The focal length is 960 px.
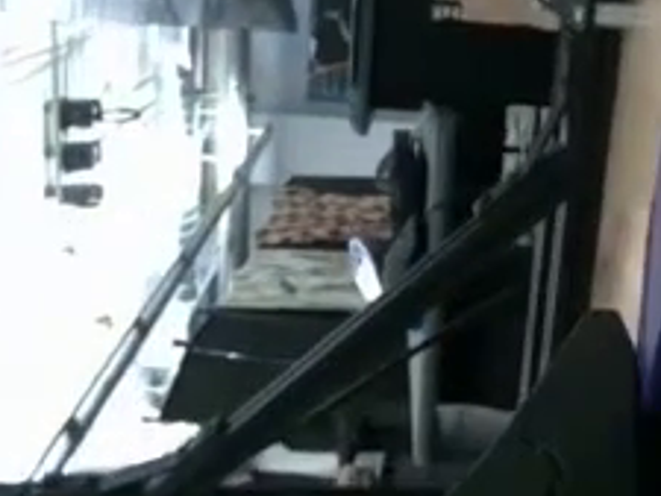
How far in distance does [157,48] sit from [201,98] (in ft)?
0.985

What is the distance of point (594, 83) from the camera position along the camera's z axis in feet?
1.550

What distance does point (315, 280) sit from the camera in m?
5.178

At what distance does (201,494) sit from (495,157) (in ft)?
1.553

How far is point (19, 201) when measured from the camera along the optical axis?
4223 mm

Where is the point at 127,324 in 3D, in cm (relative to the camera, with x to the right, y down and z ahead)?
(-83.5, 32.1, 437.8)

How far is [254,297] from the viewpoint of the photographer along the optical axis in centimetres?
475.1

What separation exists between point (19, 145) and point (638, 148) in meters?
4.106

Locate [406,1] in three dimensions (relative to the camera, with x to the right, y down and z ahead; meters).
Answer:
(0.072, -0.227, 0.871)

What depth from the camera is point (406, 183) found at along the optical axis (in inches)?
41.72

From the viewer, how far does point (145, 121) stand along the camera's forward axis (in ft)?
14.747

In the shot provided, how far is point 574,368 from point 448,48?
82.0cm

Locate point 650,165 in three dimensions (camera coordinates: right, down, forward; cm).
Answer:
(14.2, -3.6, 40.4)

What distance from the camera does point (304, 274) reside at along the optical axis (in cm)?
524.0

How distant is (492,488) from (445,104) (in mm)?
842

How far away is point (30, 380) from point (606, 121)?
12.934 feet

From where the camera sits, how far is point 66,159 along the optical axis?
14.262 ft

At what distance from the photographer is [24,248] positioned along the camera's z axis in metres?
4.220
